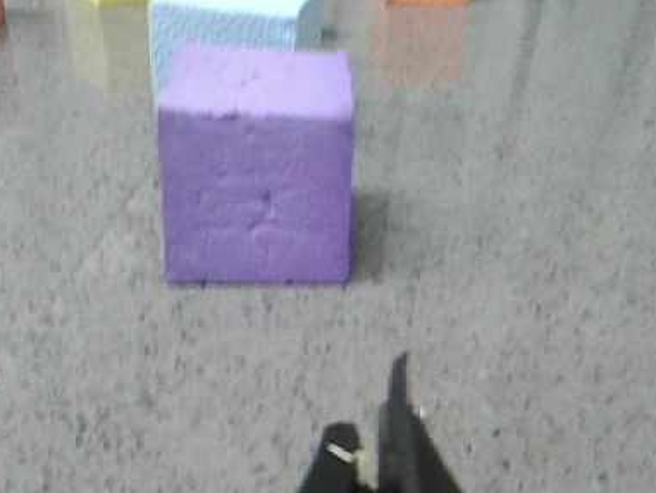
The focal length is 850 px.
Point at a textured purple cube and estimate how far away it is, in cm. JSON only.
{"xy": [255, 121], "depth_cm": 24.8}
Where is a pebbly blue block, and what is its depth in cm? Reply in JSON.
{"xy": [248, 9], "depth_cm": 33.6}
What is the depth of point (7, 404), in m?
0.222
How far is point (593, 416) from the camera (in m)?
0.229
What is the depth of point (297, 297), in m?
0.271
